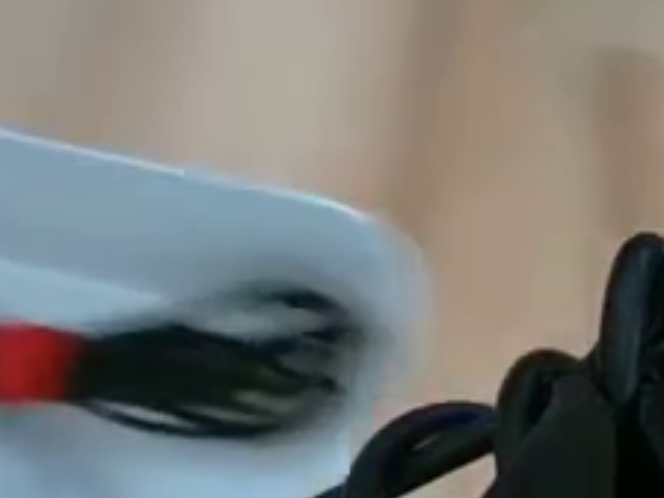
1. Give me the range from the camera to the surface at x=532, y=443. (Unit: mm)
Looks like 85 millimeters.
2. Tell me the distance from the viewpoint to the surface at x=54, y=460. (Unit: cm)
Around 30.9 centimeters.
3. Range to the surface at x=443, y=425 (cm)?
That's 12.8 centimeters.
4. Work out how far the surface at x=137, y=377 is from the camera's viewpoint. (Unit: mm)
307 millimeters or so.
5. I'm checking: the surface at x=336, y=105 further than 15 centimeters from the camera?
yes
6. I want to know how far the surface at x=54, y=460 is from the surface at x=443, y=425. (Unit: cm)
About 20.9 centimeters apart.
